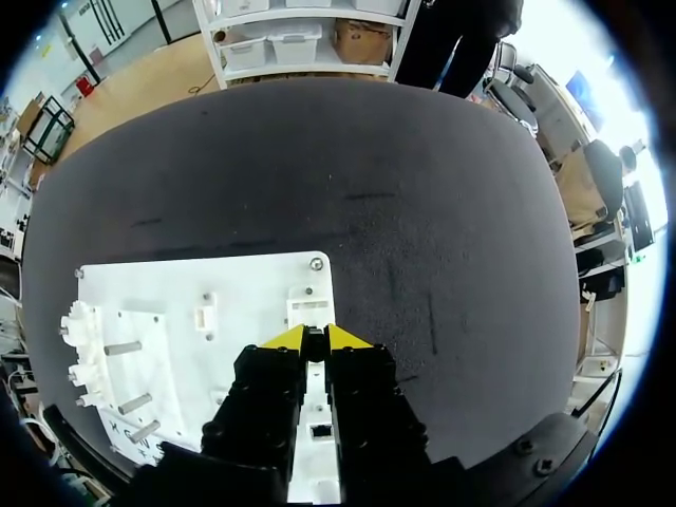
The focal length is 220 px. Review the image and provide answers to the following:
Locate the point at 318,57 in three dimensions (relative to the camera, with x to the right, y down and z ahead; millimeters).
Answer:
(-43, -1130, 975)

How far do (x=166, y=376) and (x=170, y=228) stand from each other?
0.131 metres

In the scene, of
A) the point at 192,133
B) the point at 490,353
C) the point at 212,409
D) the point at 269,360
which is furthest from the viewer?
the point at 192,133

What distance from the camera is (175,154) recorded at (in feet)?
0.611

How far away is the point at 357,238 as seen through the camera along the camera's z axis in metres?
0.177

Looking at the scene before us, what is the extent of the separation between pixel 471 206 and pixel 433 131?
100 millimetres

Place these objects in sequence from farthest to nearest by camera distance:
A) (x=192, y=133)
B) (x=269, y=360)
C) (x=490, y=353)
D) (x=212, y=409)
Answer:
(x=192, y=133)
(x=490, y=353)
(x=212, y=409)
(x=269, y=360)

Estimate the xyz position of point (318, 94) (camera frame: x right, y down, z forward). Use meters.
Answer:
(-0.008, -0.178, 0.217)

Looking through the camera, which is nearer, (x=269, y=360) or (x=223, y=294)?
(x=269, y=360)

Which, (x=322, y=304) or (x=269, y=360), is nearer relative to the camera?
(x=269, y=360)

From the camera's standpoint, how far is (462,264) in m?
0.179

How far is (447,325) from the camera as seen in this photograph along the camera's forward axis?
0.540 ft

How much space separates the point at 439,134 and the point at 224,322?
0.292m

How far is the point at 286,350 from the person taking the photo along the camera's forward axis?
0.079 meters

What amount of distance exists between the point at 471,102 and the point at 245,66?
1252 mm

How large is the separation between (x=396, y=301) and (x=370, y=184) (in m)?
0.103

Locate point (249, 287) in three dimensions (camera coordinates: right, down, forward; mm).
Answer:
(-55, 30, 154)

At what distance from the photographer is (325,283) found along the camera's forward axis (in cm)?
15.8

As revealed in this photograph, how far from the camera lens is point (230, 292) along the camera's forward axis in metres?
0.153

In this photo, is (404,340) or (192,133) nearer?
(404,340)

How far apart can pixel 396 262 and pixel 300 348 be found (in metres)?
0.118

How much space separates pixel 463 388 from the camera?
150 mm

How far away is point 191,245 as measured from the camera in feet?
0.543
